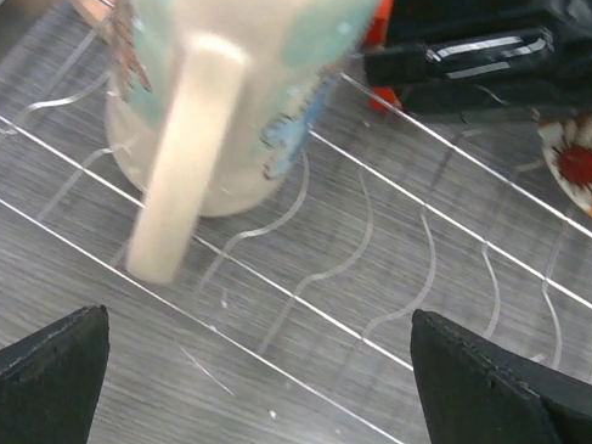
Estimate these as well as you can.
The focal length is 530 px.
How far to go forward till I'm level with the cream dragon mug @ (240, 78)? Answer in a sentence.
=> For the fingertips to be even with the cream dragon mug @ (240, 78), the arm must advance 5.1 centimetres.
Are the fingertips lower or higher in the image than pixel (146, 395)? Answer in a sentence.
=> In the image, the fingertips appear higher than pixel (146, 395).
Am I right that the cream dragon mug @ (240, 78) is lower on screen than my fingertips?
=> No.
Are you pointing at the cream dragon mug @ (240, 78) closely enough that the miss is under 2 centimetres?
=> no
